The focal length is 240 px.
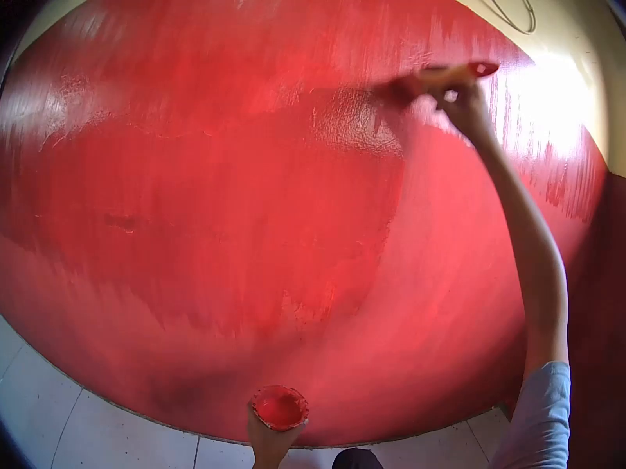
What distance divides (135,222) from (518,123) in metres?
0.767

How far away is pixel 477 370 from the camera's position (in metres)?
0.577

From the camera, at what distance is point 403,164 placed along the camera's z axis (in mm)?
348

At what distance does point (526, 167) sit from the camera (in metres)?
0.358

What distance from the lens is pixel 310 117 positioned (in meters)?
0.317

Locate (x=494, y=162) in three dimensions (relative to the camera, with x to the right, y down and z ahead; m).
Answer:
(0.217, -0.090, 0.222)

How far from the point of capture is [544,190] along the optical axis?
0.377 meters

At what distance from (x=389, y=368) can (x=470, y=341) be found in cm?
25.1

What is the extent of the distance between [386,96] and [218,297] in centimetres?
43.1

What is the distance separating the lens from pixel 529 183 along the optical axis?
370 millimetres

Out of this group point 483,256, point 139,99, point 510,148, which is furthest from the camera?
point 483,256

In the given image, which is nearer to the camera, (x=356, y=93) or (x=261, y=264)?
(x=356, y=93)

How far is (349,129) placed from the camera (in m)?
0.326

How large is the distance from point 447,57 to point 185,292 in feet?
2.076

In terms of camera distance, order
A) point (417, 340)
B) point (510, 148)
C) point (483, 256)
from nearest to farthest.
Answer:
point (510, 148)
point (483, 256)
point (417, 340)

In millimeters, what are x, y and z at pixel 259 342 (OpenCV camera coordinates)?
(-108, 212, 437)

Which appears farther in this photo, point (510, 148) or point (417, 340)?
point (417, 340)

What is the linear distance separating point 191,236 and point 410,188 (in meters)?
0.362

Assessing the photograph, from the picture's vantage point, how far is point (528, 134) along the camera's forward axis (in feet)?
1.094

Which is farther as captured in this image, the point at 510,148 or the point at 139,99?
the point at 510,148

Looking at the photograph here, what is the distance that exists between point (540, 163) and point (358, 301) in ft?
1.784

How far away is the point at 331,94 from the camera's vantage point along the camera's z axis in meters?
0.308

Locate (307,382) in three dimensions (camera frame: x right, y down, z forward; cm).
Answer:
(-1.6, 34.7, 49.3)
